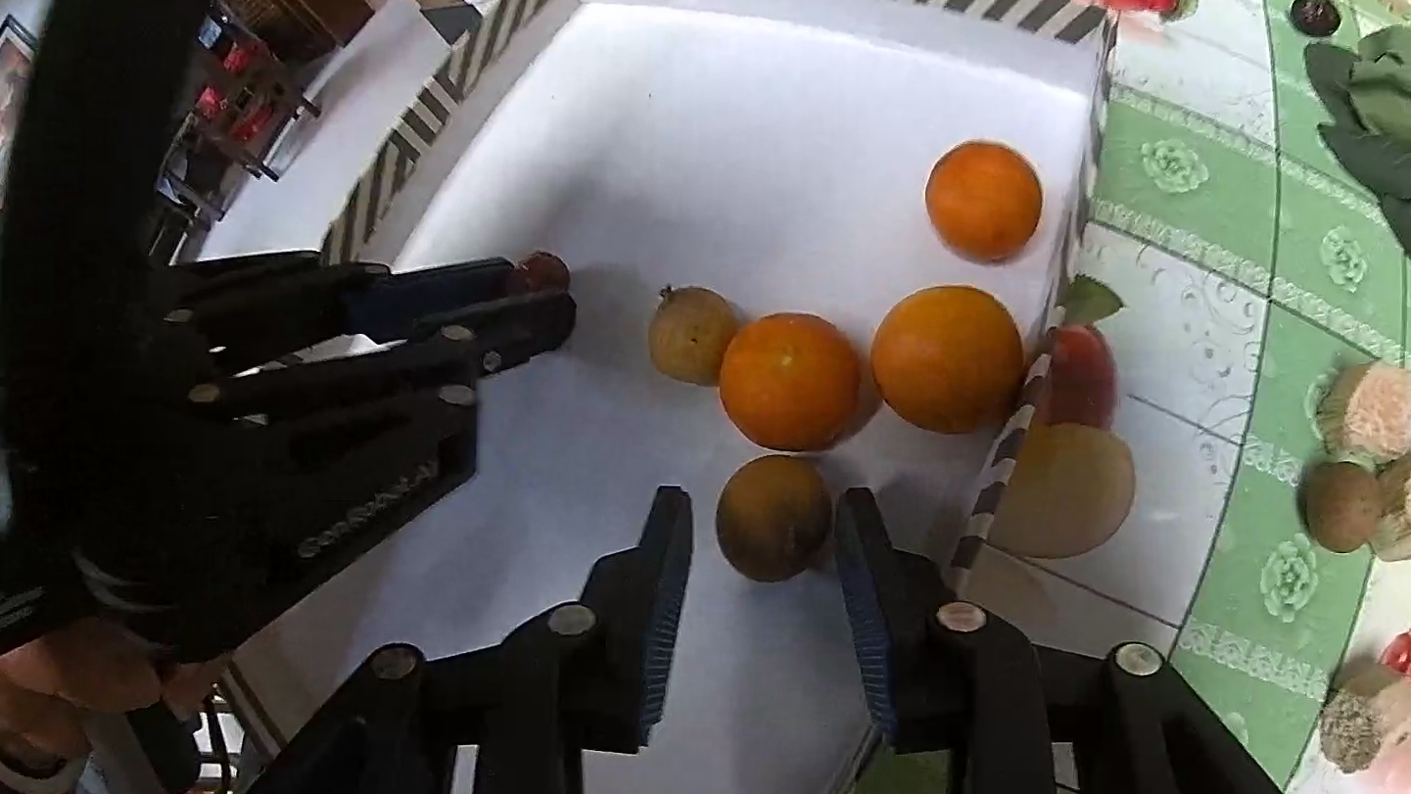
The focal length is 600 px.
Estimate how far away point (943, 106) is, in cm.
17.3
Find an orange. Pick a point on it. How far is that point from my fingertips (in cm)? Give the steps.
Where the fingertips would meet: pixel (764, 516), depth ~ 12.9 cm
Orange: pixel (947, 358), depth ~ 11.9 cm
Forward = object depth - fingertip depth = 11.9 - 12.9 = -1.0 cm
Right of the fingertips ~ 3.7 cm
Down from the fingertips ~ -3.5 cm
Distance = sqrt(forward**2 + right**2 + down**2) = sqrt((-1.0)**2 + 3.7**2 + (-3.5)**2) = 5.2 cm
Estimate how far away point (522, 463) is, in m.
0.164
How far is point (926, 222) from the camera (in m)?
0.161
